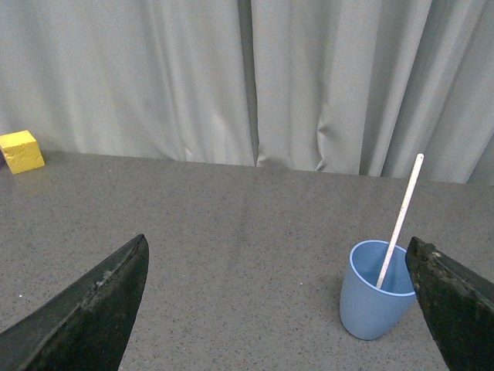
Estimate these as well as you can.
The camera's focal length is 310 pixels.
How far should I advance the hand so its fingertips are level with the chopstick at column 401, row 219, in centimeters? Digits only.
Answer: 17.7
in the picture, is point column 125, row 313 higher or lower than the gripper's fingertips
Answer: lower
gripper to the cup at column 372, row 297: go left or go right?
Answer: right
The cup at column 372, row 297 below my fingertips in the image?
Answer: yes
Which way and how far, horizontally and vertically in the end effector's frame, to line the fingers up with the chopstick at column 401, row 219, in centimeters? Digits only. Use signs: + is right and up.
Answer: (14.9, -11.2)
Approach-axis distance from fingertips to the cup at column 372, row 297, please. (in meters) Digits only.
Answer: 0.137
